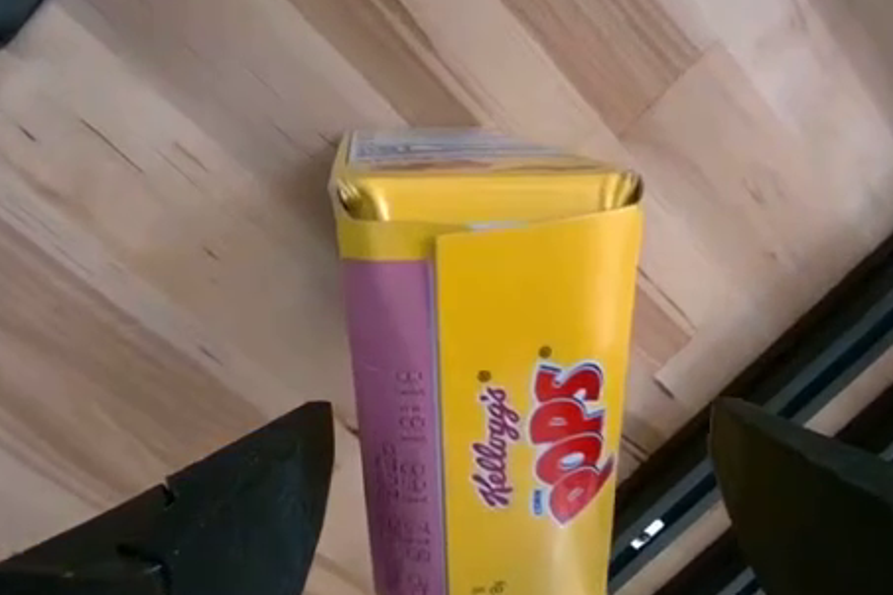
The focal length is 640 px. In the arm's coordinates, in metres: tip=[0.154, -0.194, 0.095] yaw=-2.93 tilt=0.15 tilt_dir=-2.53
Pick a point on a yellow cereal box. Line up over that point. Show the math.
Yellow cereal box: at (487, 387)
Where the gripper would land: (532, 424)
Error right in the image ≈ -0.011 m
Error up in the image ≈ 0.017 m
Image right, in the arm's axes = (cos(yaw), sin(yaw)) = (cos(-2.93), sin(-2.93)) = (-0.978, -0.210)
Image up, in the arm's axes = (-sin(yaw), cos(yaw)) = (0.210, -0.978)
Move = error right × image right + error up × image up = -0.011 × (-0.978, -0.210) + 0.017 × (0.210, -0.978) = (0.014, -0.014) m
New position = tip + move = (0.154, -0.194) + (0.014, -0.014) = (0.168, -0.208) m
Length of the move = √(0.014² + (-0.014)²) = 0.01980 m
Lined up to begin with (within 0.02 m)? 0.01980 < 0.02, so yes
